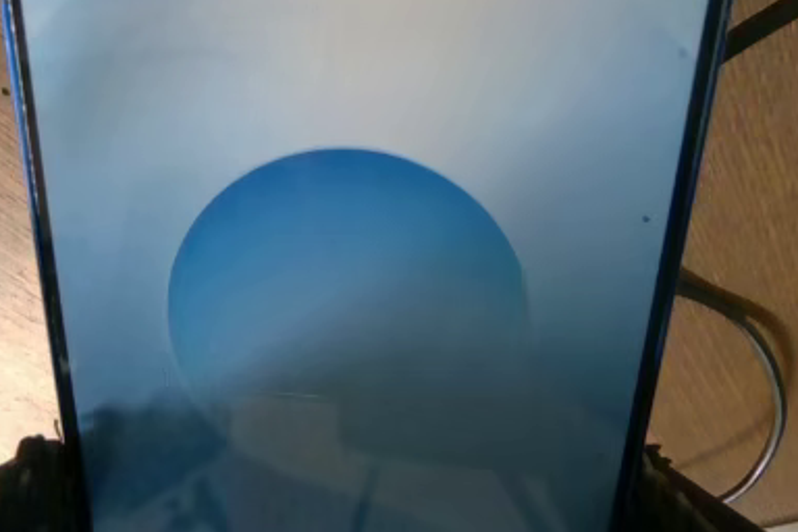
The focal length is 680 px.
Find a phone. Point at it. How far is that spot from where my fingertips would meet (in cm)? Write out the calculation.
Where the fingertips would meet: at (354, 485), depth ≈ 9.5 cm
Phone: at (362, 71), depth ≈ 7.2 cm
Forward = object depth - fingertip depth = 7.2 - 9.5 = -2.3 cm
Right of the fingertips ≈ 0.1 cm
Down from the fingertips ≈ -5.2 cm
Straight-line distance = √(forward² + right² + down²) = √((-2.3)² + 0.1² + (-5.2)²) = 5.7 cm
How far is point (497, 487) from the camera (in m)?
0.09
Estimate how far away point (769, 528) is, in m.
0.39
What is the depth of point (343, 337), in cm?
8.1
